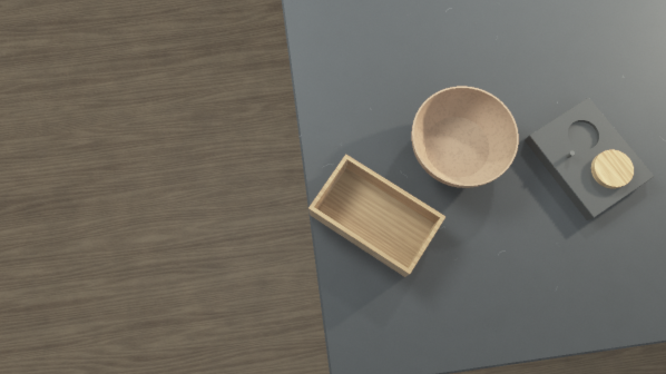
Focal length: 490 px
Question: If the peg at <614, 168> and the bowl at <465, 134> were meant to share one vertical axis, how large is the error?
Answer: approximately 145 mm

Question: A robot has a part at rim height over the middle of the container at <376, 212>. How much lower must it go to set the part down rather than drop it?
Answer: approximately 26 mm

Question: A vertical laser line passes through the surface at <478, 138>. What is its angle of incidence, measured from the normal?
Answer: approximately 0 degrees

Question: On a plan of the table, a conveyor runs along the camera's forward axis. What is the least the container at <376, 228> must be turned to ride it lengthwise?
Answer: approximately 56 degrees

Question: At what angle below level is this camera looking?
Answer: approximately 74 degrees

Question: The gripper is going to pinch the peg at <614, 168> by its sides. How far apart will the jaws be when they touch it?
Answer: approximately 36 mm

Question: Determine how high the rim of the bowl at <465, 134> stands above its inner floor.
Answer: approximately 31 mm

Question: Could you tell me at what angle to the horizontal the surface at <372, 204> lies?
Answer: approximately 0 degrees

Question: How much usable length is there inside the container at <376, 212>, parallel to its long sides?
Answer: approximately 100 mm

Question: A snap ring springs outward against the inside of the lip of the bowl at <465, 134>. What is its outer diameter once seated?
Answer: approximately 94 mm

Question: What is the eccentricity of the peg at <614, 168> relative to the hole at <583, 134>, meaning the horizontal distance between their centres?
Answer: approximately 42 mm

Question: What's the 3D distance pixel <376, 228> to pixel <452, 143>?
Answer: approximately 114 mm

